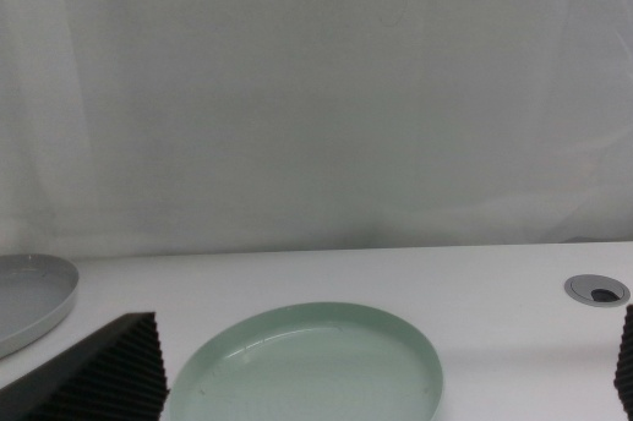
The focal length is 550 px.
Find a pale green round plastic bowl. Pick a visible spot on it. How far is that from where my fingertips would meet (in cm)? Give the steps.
Where the fingertips would meet: at (403, 346), depth ≈ 11.9 cm
Pale green round plastic bowl: at (321, 361), depth ≈ 42.6 cm
Forward = object depth - fingertip depth = 42.6 - 11.9 = 30.7 cm
Right of the fingertips ≈ -4.6 cm
Down from the fingertips ≈ 9.3 cm
Distance = √(forward² + right² + down²) = √(30.7² + (-4.6)² + 9.3²) = 32.4 cm
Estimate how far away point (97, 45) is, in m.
0.529
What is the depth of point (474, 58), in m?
0.556
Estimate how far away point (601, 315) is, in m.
0.480
